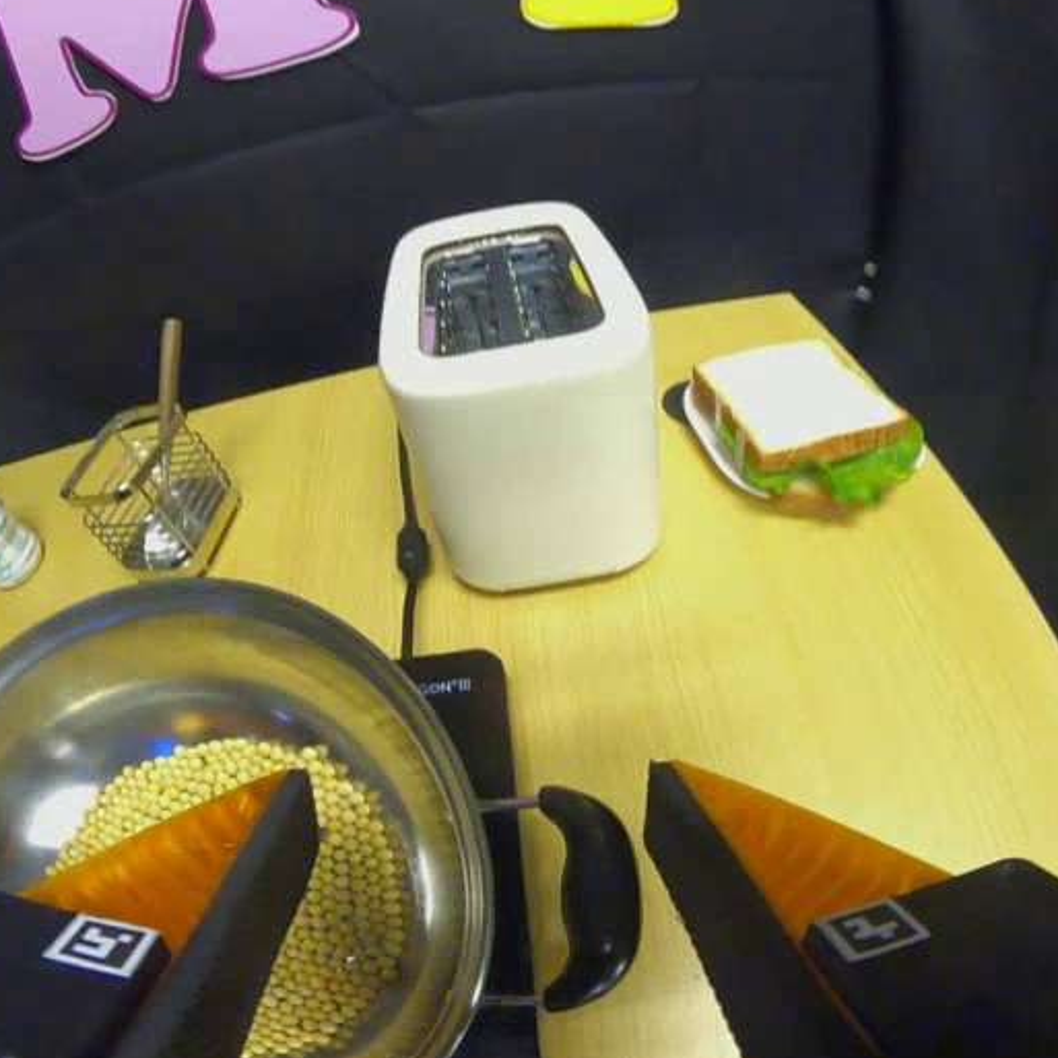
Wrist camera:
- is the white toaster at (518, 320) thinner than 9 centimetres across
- No.
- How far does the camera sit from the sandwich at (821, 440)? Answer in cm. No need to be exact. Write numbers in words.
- Thirty-two centimetres.
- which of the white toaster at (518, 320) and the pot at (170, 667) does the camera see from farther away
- The white toaster.
